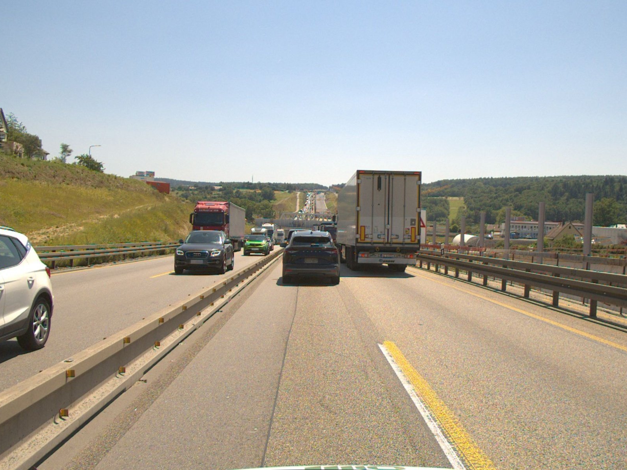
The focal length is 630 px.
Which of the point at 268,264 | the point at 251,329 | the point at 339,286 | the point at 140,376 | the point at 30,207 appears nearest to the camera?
the point at 140,376

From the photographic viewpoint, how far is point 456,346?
29.0 ft

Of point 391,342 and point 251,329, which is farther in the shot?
point 251,329

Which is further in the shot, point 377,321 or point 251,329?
point 377,321

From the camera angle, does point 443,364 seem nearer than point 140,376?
No

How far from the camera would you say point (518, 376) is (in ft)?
22.9

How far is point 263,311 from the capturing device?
1254cm

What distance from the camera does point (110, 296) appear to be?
15.0m

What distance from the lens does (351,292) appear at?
55.1 ft

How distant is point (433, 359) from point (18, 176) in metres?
77.4

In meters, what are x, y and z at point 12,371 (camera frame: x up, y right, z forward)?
(-1.42, -3.29, 6.96)

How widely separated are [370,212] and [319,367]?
1790 centimetres

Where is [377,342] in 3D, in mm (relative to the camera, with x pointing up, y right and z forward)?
(-1456, 903, 8960)

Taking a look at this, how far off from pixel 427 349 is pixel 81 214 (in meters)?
62.3

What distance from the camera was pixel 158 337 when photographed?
771 centimetres

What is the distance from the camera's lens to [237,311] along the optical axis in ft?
40.5

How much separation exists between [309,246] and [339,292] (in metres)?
2.39

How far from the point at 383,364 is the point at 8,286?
439 centimetres

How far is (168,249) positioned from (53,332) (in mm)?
36411

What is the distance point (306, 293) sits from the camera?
16.4m

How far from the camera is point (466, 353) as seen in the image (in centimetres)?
844

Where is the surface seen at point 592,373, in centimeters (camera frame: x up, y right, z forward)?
(-151, 319, 719)

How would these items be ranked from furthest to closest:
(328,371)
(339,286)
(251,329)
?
(339,286), (251,329), (328,371)
